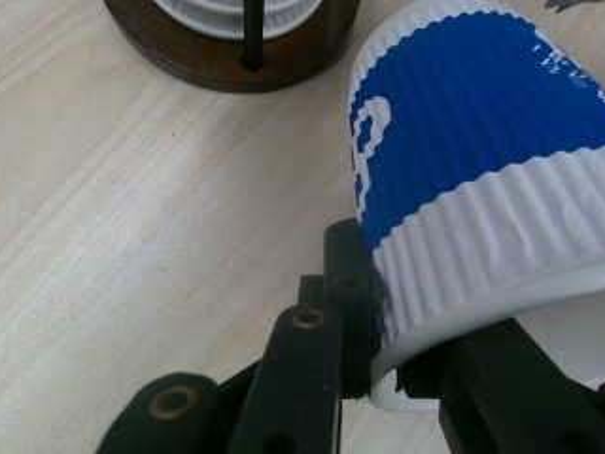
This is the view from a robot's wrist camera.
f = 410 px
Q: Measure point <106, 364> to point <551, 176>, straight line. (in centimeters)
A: Best guess: 15.0 centimeters.
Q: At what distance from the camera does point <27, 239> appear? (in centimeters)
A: Somewhere near 15.2 centimeters.
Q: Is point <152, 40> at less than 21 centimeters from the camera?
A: yes
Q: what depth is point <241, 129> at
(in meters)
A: The camera is 0.169 meters from point <241, 129>.
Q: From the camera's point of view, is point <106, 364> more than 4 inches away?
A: yes
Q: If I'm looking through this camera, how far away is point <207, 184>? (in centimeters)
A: Maybe 16.4 centimeters.
